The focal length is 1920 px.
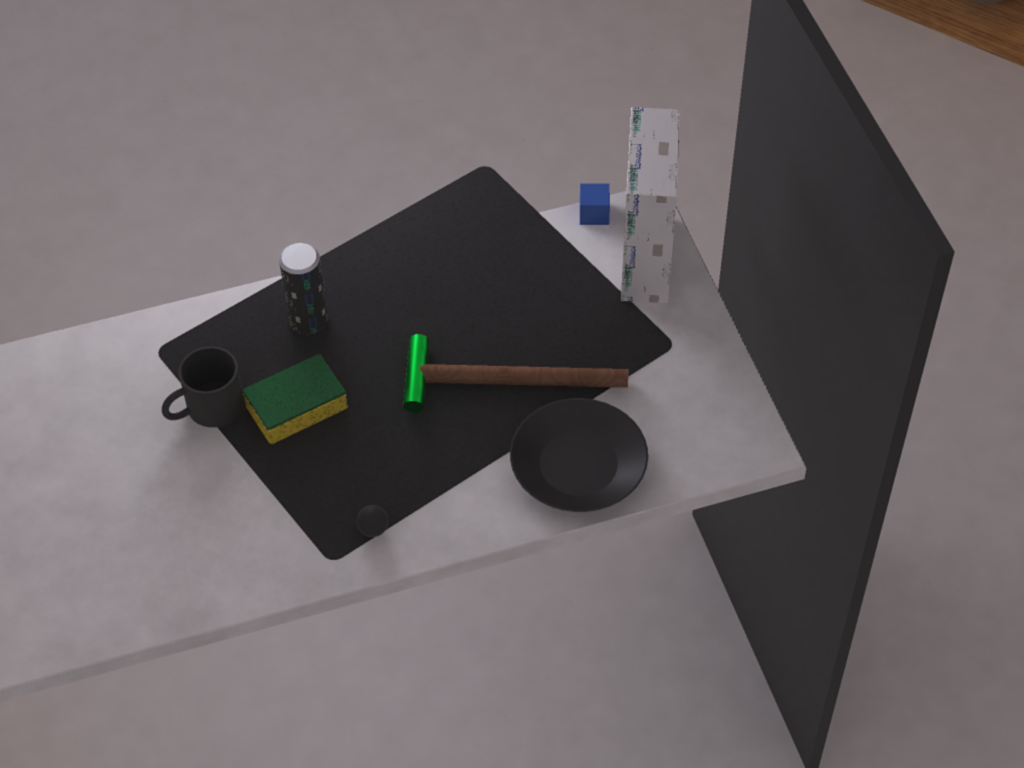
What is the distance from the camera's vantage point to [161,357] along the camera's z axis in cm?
257.0

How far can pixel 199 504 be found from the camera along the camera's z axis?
7.968 feet

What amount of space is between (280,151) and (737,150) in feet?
5.21

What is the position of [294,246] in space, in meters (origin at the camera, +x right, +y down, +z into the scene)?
(-0.285, -0.180, 2.508)

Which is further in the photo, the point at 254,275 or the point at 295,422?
the point at 254,275

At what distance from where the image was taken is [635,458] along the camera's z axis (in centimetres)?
244.4

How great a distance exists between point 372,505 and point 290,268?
0.34 meters

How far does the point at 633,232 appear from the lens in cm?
250.5

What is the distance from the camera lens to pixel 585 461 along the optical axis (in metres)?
2.46

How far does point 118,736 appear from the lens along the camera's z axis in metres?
3.28

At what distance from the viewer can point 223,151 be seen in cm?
410.1

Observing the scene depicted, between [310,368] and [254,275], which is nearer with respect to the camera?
[310,368]

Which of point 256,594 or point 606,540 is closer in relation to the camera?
point 256,594

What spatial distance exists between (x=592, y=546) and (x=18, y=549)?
1344mm

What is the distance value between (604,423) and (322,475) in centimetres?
36.9

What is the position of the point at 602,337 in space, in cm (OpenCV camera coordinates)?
(12.2, -6.3, 258.2)

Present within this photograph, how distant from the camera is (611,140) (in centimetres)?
410.7
